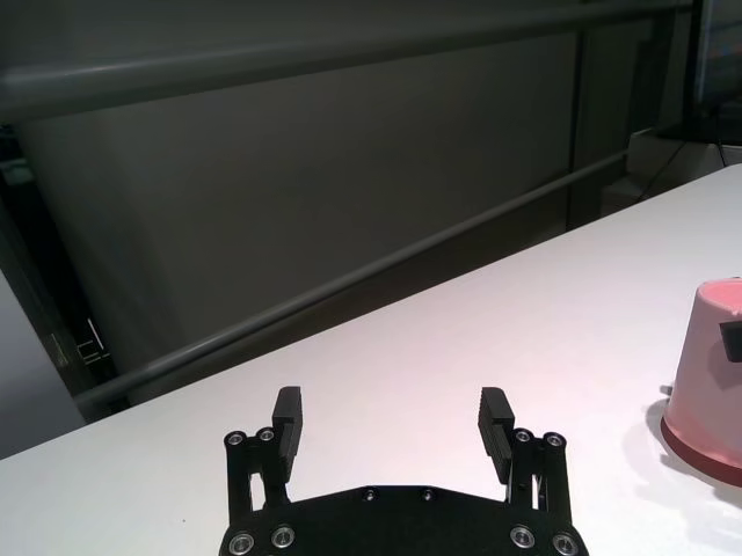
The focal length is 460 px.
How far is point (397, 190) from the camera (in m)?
1.026
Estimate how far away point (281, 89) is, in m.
0.787
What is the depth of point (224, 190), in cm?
78.3
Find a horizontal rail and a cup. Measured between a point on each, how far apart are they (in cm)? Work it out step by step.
Horizontal rail: pixel (383, 261), depth ≈ 81.1 cm
Cup: pixel (706, 371), depth ≈ 23.4 cm
Gap in the image plane ≈ 16.7 cm
Depth gap = 81.1 - 23.4 = 57.7 cm
Total distance = sqrt(gap in the image plane^2 + depth gap^2) = sqrt(16.7^2 + 57.7^2) = 60.1 cm
